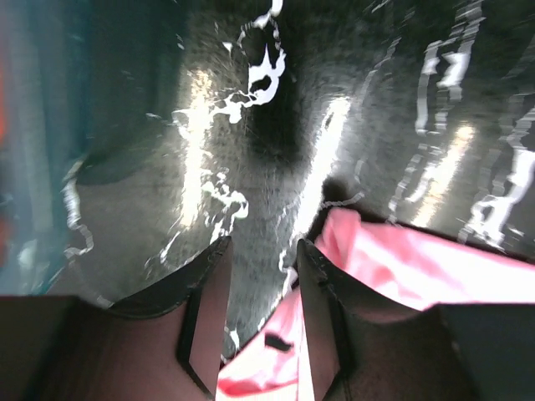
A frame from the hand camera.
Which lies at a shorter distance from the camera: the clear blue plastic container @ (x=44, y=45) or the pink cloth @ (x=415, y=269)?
clear blue plastic container
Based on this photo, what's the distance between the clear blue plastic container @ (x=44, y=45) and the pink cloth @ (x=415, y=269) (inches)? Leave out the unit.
9.0
